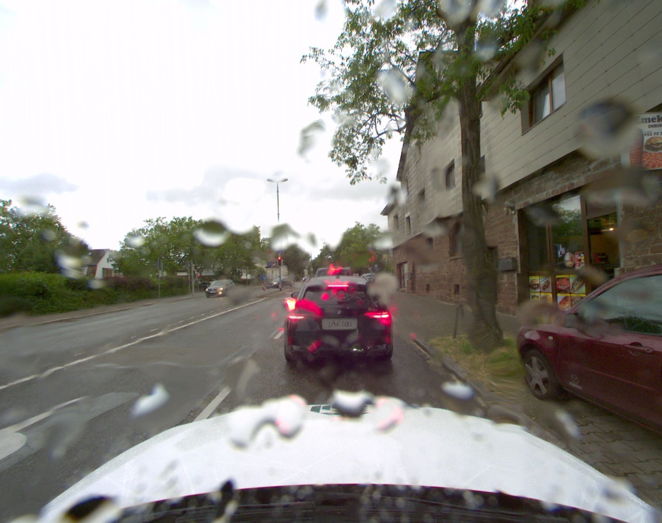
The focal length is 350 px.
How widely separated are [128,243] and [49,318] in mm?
42104

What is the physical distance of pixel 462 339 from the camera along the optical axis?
6.23 m

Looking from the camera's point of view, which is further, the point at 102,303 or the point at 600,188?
the point at 102,303

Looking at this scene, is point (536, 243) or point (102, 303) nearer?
point (536, 243)

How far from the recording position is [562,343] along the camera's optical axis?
336cm

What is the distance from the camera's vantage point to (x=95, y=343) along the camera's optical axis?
27.4 feet

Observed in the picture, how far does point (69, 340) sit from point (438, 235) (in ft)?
47.4

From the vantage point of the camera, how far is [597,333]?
2.92 m

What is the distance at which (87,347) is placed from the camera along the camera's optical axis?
785 centimetres

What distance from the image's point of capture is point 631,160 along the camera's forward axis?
17.8 ft

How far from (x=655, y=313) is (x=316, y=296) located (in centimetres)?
393

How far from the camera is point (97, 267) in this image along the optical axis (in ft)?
208

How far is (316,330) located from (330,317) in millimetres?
295

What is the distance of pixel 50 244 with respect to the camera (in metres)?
40.7

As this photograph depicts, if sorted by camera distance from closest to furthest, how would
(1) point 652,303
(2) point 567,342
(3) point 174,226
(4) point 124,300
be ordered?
(1) point 652,303 < (2) point 567,342 < (4) point 124,300 < (3) point 174,226

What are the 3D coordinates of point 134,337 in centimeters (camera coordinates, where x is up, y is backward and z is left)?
(-190, -867, 494)

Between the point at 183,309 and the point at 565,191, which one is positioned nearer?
the point at 565,191

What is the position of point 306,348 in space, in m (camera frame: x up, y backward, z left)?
(-1.33, -5.31, 0.37)

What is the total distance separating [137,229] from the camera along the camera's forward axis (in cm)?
5495

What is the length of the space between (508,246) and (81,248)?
47260 mm

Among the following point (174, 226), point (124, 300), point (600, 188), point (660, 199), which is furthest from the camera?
point (174, 226)

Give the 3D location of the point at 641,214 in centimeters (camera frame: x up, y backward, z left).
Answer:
(80, -598, -537)

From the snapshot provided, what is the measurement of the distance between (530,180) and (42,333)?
49.2 feet
